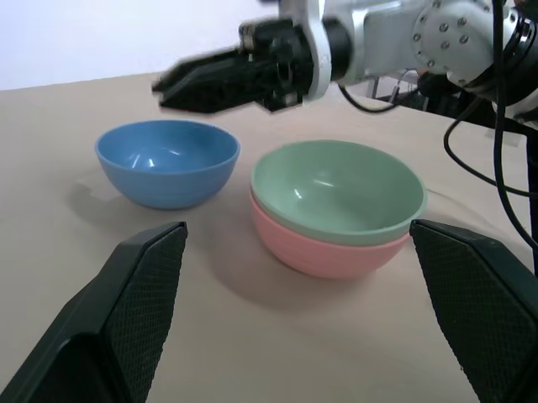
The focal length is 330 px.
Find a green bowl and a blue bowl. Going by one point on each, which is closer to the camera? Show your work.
Green bowl: at (337, 192), depth ≈ 31.7 cm
Blue bowl: at (166, 164), depth ≈ 35.9 cm
Depths: 31.7 < 35.9
Answer: green bowl
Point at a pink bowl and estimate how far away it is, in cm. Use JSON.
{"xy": [316, 258], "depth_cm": 22.3}
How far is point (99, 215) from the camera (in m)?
0.30
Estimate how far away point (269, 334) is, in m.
0.20
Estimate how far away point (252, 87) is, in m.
0.22
